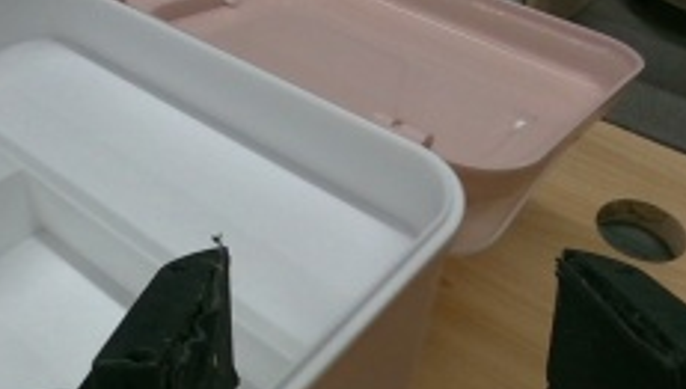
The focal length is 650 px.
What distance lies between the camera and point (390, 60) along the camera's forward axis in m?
0.314

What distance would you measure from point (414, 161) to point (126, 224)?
9.0cm

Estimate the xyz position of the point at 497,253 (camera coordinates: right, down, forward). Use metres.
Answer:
(0.081, 0.031, 0.337)

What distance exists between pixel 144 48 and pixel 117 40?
0.051ft

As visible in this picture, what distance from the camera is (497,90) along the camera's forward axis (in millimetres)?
298

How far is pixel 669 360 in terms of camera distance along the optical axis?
0.070 meters

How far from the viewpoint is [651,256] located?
13.42 inches

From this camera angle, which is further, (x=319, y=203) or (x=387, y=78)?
(x=387, y=78)

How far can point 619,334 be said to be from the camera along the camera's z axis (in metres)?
0.079

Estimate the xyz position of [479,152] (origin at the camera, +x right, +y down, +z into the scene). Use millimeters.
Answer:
(54, -16, 257)

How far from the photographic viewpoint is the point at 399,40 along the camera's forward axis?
1.085 ft

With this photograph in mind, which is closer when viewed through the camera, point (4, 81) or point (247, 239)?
point (247, 239)

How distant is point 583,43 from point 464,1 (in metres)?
0.064

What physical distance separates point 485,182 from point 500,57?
12.0cm

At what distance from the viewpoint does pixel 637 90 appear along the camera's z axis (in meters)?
1.539

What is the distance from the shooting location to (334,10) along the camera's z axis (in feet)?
1.150

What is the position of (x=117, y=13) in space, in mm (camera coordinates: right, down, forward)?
(-85, -68, 249)

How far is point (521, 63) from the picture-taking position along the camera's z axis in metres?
0.317

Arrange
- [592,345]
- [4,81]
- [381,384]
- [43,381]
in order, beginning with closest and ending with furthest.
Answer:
1. [592,345]
2. [43,381]
3. [381,384]
4. [4,81]

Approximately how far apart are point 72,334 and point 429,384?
0.526 ft

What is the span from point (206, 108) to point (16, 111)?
0.071m

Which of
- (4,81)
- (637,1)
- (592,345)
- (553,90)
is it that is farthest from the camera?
(637,1)
